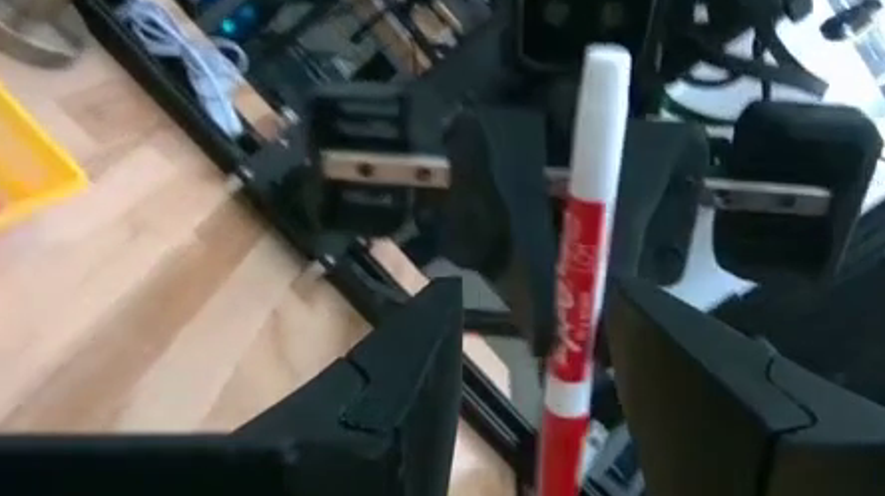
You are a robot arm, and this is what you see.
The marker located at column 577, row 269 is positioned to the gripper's right.
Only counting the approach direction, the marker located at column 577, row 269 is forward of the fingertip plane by 0.033m.
